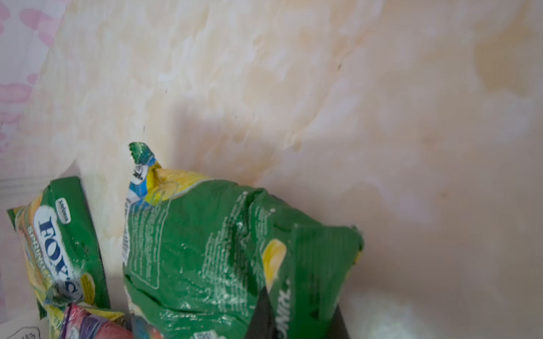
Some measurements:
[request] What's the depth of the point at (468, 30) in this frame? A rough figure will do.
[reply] The camera is 7 cm from the point at (468, 30).
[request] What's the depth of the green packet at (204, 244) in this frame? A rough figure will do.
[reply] The camera is 10 cm from the green packet at (204, 244).
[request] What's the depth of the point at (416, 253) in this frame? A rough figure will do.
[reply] The camera is 9 cm from the point at (416, 253).
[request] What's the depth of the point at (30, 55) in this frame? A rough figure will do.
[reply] The camera is 36 cm from the point at (30, 55).
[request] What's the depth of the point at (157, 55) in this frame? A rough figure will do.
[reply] The camera is 18 cm from the point at (157, 55).
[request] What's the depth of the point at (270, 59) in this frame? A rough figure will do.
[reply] The camera is 12 cm from the point at (270, 59).
